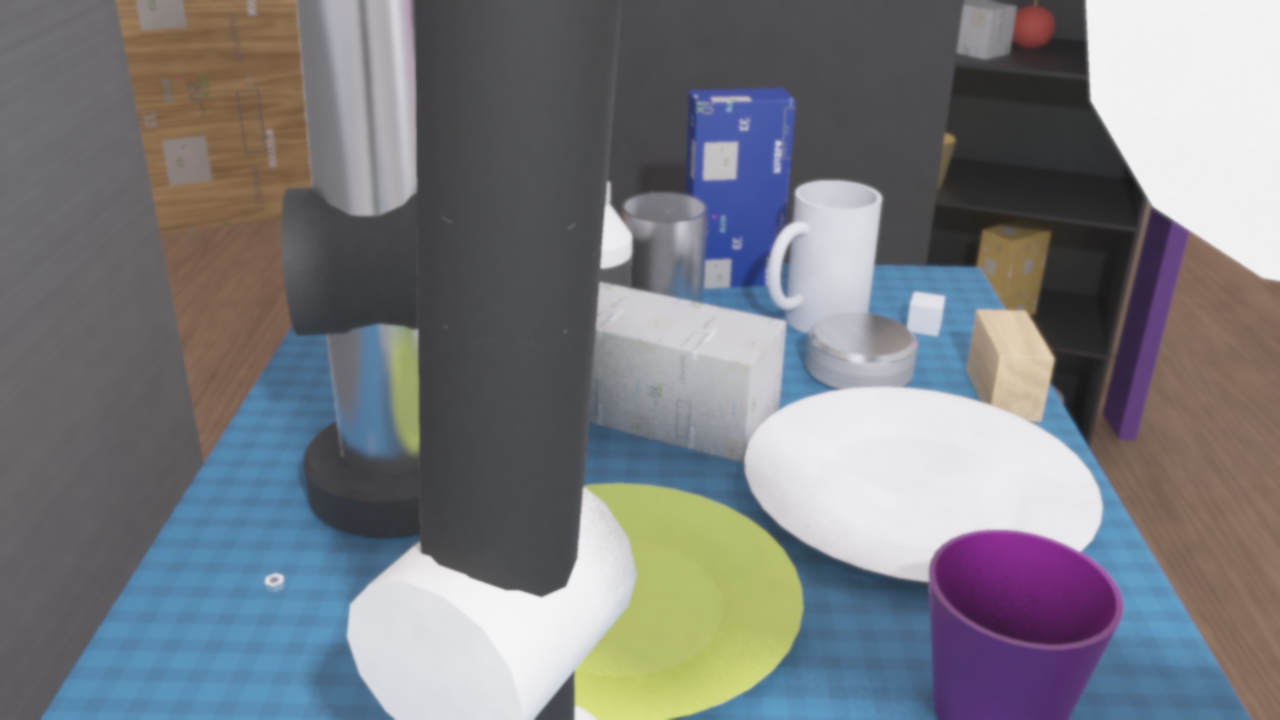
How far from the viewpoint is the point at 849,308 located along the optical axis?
97.7 cm

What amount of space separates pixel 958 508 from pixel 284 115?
2.62m

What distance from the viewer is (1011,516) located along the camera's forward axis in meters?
0.75

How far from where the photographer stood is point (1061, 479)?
2.549 ft

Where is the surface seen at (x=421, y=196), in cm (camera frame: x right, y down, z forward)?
(-7.0, -5.2, 37.0)

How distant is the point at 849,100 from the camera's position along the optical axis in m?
1.30

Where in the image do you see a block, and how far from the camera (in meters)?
(925, 313), 0.986 meters

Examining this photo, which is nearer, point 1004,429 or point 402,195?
point 402,195

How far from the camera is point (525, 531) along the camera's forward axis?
421 millimetres

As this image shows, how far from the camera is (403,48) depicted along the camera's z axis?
658 millimetres

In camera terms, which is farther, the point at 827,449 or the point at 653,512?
the point at 827,449

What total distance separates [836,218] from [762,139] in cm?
11.8

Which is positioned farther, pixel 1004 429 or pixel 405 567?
pixel 1004 429

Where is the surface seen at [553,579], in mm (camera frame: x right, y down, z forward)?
(-33, 84, 442)

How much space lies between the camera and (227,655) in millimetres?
634

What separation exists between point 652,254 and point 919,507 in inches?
12.22

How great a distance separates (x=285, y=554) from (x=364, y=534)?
0.05 metres

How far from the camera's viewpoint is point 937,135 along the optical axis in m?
1.32

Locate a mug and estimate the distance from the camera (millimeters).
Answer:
(827,252), 952 millimeters
